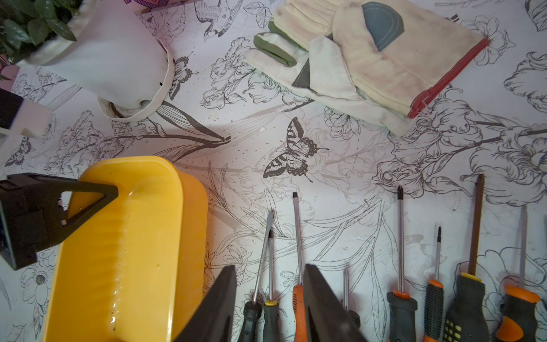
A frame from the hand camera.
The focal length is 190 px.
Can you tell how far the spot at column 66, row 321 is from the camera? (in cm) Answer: 23 centimeters
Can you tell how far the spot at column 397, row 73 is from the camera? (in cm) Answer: 24 centimeters
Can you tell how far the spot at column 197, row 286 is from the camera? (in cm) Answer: 21 centimeters
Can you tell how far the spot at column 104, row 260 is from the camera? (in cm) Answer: 26 centimeters
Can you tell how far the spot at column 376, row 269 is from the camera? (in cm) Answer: 21 centimeters
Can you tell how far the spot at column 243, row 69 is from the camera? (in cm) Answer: 32 centimeters
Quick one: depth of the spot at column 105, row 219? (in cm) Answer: 27 centimeters
